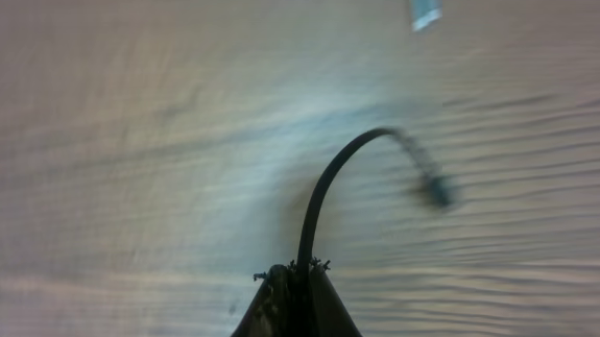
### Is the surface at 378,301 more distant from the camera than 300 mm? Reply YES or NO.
NO

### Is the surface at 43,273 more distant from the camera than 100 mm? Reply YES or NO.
YES

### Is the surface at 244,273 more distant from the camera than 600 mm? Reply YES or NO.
NO

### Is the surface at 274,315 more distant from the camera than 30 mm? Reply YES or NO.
YES

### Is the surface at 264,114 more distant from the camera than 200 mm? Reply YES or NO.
YES

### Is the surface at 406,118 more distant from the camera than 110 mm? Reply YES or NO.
YES

